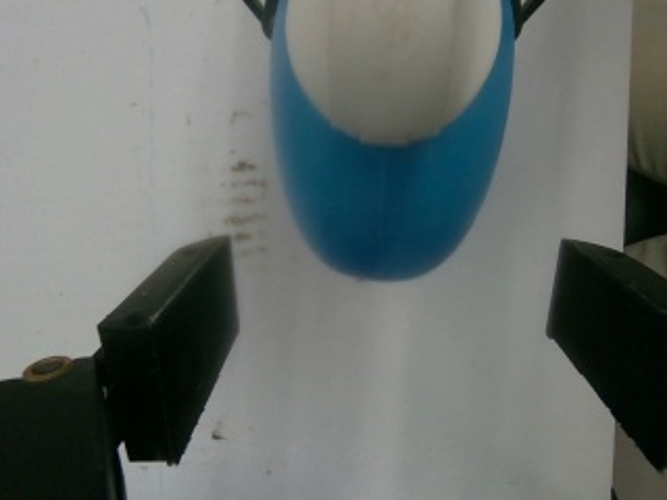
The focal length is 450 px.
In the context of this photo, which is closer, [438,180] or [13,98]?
[438,180]

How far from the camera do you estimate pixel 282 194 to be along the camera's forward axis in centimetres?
29.3

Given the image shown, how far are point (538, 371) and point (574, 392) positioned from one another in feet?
0.085

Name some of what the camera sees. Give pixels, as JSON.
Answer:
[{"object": "bottle", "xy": [390, 157]}]

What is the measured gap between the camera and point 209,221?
29.9cm

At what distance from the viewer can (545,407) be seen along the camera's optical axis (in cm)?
28.1

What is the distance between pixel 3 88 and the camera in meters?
0.312

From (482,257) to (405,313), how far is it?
0.197 feet

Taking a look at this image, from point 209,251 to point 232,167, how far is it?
21.2cm

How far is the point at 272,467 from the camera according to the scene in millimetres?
302

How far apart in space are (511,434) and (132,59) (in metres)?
0.346

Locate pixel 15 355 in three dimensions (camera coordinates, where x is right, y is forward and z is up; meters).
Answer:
(-0.221, 0.320, -0.073)

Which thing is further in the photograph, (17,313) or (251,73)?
(17,313)

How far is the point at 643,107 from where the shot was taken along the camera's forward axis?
394 mm

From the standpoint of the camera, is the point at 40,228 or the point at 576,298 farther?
the point at 40,228

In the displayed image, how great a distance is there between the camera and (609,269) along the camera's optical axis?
0.082m

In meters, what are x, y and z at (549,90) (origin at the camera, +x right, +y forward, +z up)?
(0.132, 0.272, 0.098)

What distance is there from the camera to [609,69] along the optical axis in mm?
268
